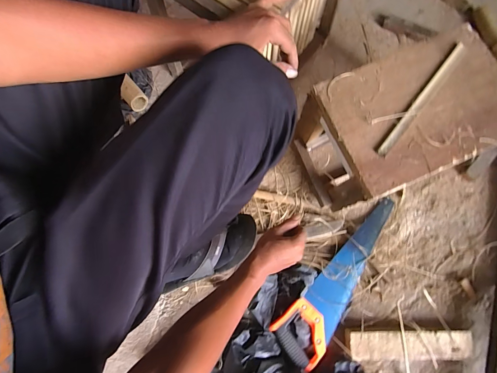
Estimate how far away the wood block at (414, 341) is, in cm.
62.8
